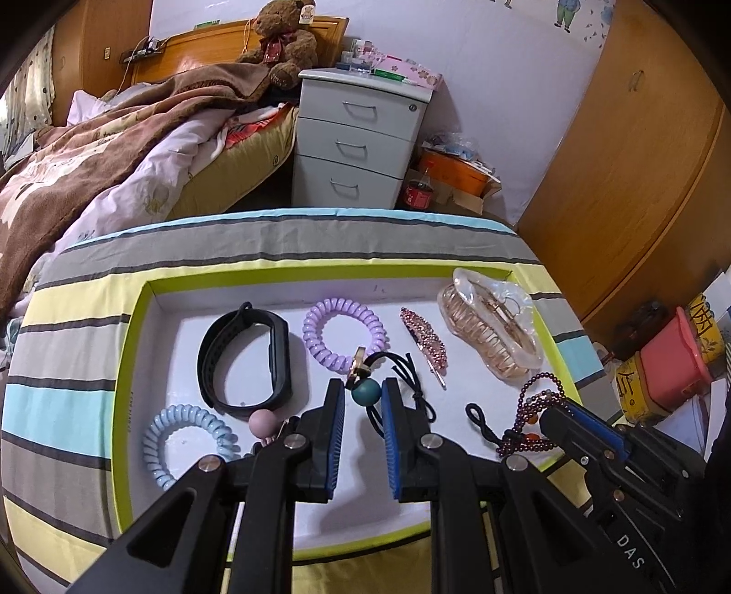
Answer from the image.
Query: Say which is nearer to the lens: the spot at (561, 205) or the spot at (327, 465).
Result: the spot at (327, 465)
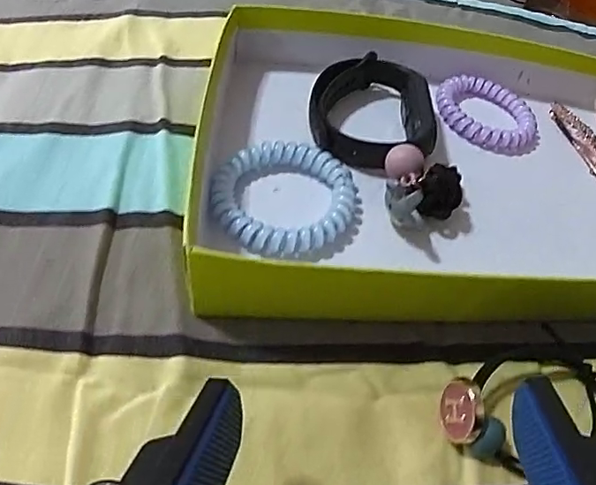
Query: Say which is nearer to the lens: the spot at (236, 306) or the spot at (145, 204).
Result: the spot at (236, 306)
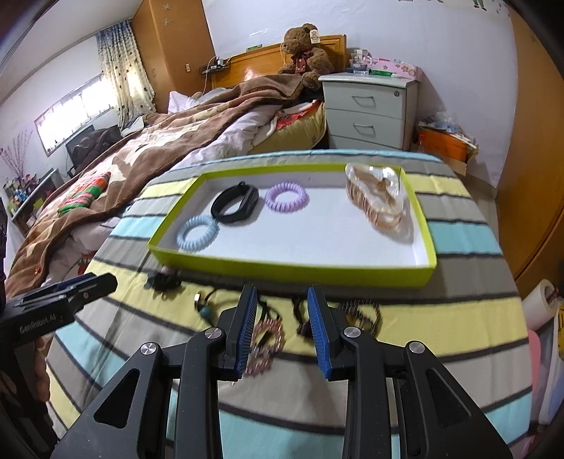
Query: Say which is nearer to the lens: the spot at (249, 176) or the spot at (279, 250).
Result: the spot at (279, 250)
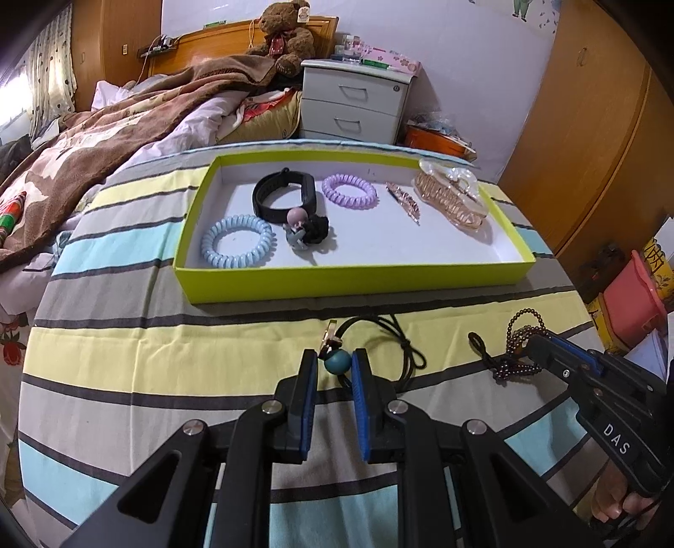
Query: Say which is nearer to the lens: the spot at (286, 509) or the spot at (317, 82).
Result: the spot at (286, 509)
